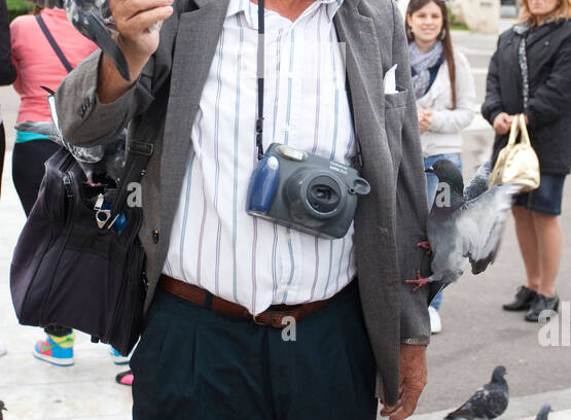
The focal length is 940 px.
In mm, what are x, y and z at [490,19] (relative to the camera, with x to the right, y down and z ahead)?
(8640, -8038, 39139)

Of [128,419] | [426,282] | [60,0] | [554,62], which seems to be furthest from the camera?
[554,62]

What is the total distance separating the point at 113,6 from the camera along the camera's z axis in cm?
180

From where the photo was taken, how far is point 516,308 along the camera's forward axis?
6354 millimetres

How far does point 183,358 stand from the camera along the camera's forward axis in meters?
2.10

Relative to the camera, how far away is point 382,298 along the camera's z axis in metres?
2.20

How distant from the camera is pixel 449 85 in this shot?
234 inches

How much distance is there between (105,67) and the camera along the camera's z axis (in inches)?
75.6

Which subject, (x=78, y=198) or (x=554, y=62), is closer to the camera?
(x=78, y=198)

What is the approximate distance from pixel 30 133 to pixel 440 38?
2.79 metres

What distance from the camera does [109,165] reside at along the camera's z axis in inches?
85.9

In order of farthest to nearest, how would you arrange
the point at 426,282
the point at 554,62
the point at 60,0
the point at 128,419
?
the point at 554,62 > the point at 128,419 > the point at 426,282 > the point at 60,0

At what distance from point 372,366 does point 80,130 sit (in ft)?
2.95

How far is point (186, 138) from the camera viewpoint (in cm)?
206

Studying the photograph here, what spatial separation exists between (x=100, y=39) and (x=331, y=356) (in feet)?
2.91

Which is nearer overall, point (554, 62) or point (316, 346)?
point (316, 346)

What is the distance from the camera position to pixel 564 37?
594 cm

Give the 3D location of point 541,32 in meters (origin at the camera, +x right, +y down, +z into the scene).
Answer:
(1.67, -1.15, 6.04)

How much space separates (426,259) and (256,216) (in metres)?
0.52

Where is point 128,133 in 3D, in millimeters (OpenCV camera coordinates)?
(-360, -176, 2150)

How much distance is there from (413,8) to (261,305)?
4.30 meters

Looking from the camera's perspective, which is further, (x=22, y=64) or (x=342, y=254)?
(x=22, y=64)

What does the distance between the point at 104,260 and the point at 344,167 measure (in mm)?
585
